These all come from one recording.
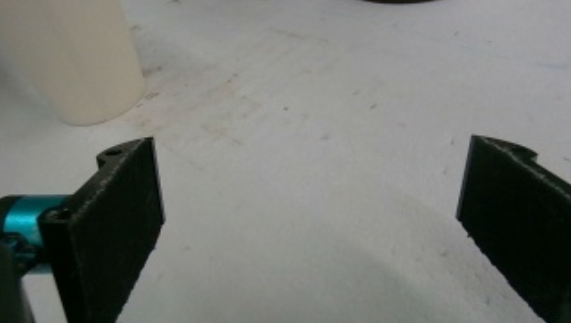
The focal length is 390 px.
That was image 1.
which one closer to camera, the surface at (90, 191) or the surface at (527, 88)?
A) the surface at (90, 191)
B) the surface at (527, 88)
A

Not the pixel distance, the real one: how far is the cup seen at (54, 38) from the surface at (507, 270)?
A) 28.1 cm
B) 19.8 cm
B

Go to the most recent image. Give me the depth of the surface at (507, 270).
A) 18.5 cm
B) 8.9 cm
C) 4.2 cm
B

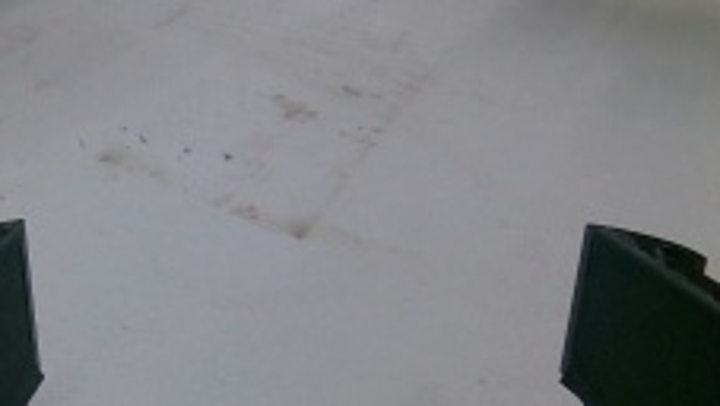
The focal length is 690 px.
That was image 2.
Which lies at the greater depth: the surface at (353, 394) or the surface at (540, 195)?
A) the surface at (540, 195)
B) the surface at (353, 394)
A

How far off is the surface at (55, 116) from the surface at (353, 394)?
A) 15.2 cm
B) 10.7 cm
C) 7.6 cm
A

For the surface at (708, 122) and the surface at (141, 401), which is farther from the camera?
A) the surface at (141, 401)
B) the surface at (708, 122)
B

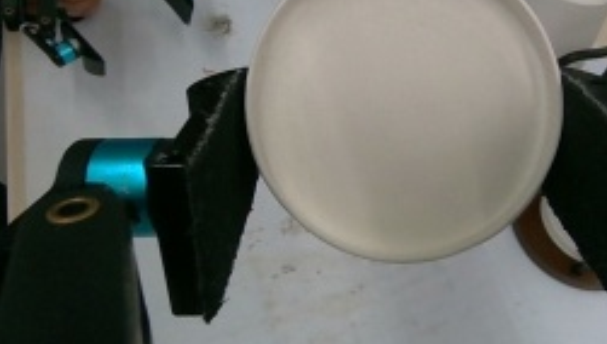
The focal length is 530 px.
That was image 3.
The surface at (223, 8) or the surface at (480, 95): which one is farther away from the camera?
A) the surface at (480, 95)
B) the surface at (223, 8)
B

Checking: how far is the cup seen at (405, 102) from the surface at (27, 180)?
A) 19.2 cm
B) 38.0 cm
B

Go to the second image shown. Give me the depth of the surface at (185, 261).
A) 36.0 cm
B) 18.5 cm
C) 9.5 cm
B

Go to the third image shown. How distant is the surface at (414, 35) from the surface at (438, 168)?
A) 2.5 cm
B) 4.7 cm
A

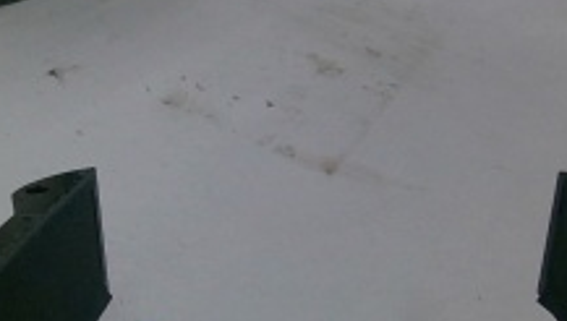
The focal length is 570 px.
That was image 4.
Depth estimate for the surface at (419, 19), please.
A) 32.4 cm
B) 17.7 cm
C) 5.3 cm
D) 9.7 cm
A

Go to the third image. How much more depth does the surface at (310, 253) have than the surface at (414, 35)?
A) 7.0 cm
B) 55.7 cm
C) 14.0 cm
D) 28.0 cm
D

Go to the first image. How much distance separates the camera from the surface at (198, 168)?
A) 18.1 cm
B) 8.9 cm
A

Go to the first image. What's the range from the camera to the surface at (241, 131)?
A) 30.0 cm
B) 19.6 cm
B

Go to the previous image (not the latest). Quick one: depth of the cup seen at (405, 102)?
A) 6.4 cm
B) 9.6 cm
B

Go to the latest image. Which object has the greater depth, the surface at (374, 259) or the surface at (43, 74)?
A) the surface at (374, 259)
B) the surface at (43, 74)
B

